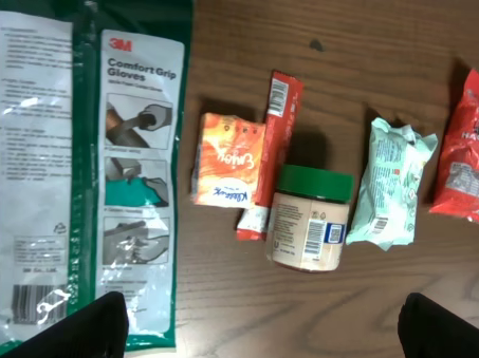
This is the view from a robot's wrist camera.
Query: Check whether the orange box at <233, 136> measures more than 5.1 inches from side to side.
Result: no
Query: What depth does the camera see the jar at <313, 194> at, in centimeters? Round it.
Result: roughly 27 centimeters
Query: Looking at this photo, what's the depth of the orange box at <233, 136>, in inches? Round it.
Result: roughly 11 inches
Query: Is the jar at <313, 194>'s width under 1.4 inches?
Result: no
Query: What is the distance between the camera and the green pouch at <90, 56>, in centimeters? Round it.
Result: roughly 25 centimeters
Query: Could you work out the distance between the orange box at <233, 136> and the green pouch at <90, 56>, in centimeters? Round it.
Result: roughly 12 centimeters
